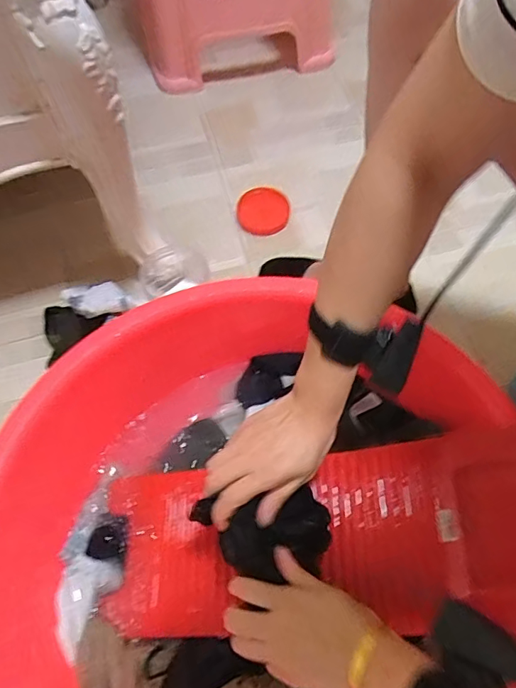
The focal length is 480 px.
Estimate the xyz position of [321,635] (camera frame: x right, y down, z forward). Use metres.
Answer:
(0.050, 0.231, 0.355)

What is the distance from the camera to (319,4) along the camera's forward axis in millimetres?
1002

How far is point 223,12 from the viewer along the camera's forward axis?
89.7 centimetres

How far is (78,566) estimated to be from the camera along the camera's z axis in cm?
57.1

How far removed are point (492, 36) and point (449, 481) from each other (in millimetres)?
379

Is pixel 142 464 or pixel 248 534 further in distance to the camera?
pixel 142 464

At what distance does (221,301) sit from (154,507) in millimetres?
268

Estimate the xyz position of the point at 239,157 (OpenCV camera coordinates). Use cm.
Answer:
(-3.2, -36.1, 97.2)

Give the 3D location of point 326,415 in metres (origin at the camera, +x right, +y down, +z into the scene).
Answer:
(0.063, 0.067, 0.427)

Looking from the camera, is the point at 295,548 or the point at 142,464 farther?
the point at 142,464

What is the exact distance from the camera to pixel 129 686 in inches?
18.91

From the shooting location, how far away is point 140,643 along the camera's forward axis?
0.525 metres

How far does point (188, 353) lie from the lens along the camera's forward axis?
638 millimetres

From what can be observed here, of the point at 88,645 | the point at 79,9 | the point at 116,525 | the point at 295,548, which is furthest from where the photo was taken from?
the point at 116,525

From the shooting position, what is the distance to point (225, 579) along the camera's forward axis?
0.521 meters

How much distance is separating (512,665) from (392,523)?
198mm

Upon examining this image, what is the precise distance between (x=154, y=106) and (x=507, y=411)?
0.886 metres

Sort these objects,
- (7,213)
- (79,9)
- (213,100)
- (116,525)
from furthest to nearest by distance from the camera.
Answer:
1. (213,100)
2. (7,213)
3. (116,525)
4. (79,9)

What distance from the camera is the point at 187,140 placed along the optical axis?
981mm

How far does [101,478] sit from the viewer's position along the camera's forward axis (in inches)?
24.69

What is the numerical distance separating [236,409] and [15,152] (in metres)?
0.406

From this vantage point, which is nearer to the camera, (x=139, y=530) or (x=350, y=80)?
(x=139, y=530)

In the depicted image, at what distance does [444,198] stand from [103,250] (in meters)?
0.811
